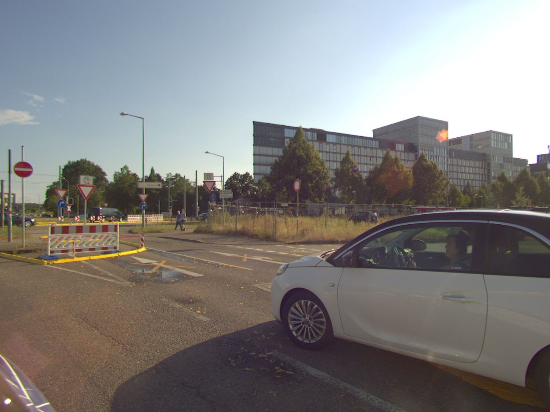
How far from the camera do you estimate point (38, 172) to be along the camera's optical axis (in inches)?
531

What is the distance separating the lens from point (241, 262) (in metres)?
10.8

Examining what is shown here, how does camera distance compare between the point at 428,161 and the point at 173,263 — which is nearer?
the point at 173,263

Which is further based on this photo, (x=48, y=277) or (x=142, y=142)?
(x=142, y=142)

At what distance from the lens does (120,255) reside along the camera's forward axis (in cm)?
1212

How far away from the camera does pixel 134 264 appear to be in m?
10.4

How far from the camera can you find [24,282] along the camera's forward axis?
7.73m

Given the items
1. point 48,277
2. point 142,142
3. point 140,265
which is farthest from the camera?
point 142,142

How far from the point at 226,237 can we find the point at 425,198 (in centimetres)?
5780

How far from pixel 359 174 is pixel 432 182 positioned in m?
17.6

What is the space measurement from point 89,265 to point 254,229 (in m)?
10.5

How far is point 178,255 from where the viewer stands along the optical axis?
12659 millimetres

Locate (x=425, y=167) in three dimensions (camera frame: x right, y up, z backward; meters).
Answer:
(30.07, 7.49, -67.25)

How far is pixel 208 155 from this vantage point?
50.7 meters

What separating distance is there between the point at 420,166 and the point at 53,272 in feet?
227

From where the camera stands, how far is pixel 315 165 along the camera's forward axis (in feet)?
169

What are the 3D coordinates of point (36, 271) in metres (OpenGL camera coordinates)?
(-6.24, -1.68, -9.22)

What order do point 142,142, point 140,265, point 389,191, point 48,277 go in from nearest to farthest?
point 48,277, point 140,265, point 142,142, point 389,191

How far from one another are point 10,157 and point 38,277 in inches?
272

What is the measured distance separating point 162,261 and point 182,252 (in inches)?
102

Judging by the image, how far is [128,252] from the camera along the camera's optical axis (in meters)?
13.9

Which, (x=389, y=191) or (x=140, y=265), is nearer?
(x=140, y=265)

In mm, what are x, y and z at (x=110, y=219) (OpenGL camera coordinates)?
(-21089, -1659, -44946)
